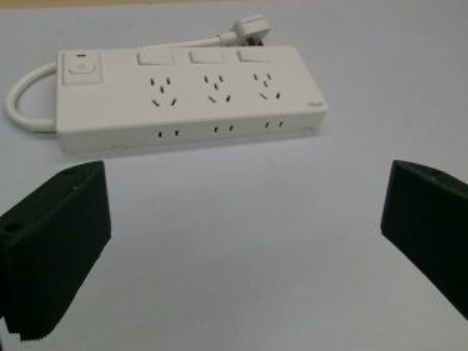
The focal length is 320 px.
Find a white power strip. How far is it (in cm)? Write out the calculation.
Location: (188, 97)
Opposite edges: (7, 99), (309, 71)
Size in pixels = sqrt((309 - 7)**2 + (99 - 71)**2) = 303 px
Real size ~ 25.1 cm
Depth = focal length * real size / size in pixels = 320 * 25.1 / 303 = 26.5 cm
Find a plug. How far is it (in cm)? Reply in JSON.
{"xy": [248, 30], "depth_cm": 30.0}
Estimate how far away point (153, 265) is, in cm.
20.2
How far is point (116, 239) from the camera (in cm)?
20.7
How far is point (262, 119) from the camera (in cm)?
25.7
